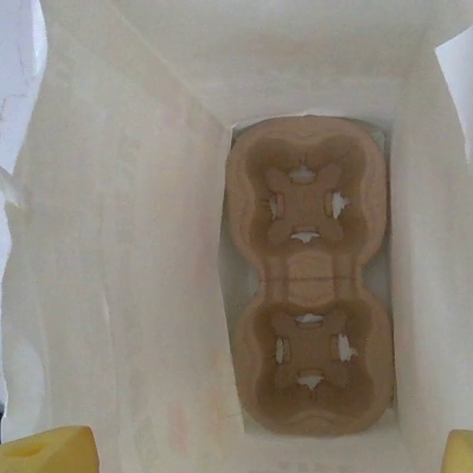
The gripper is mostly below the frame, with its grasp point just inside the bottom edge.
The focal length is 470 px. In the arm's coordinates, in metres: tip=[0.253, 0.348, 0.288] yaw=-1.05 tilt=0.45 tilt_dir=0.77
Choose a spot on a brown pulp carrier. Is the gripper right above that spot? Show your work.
Brown pulp carrier: pixel (305, 286)
Spot straight below the gripper: (309, 316)
Gap right in the image ≈ -0.002 m
Gap up in the image ≈ 0.024 m
Image right, in the arm's axes = (cos(yaw), sin(yaw)) = (cos(-1.05), sin(-1.05)) = (0.498, -0.867)
Image up, in the arm's axes = (-sin(yaw), cos(yaw)) = (0.867, 0.498)
Move = gap right × image right + gap up × image up = -0.002 × (0.498, -0.867) + 0.024 × (0.867, 0.498) = (0.020, 0.014) m
Target = tip + move = (0.253, 0.348) + (0.020, 0.014) = (0.273, 0.362) m
Length of the move = √(0.020² + 0.014²) = 0.024 m
Lined up (within 0.02 m)? 0.024 ≥ 0.02, so no
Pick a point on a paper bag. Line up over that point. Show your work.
Paper bag: pixel (126, 298)
Spot straight below the gripper: (309, 316)
Gap right in the image ≈ -0.065 m
Gap up in the image ≈ 0.025 m
Image right, in the arm's axes = (cos(yaw), sin(yaw)) = (cos(-1.05), sin(-1.05)) = (0.498, -0.867)
Image up, in the arm's axes = (-sin(yaw), cos(yaw)) = (0.867, 0.498)
Move = gap right × image right + gap up × image up = -0.065 × (0.498, -0.867) + 0.025 × (0.867, 0.498) = (-0.011, 0.069) m
Target = tip + move = (0.253, 0.348) + (-0.011, 0.069) = (0.242, 0.417) m
Length of the move = √((-0.011)² + 0.069²) = 0.070 m
Already lined up (within 0.02 m)? 0.070 ≥ 0.02, so no
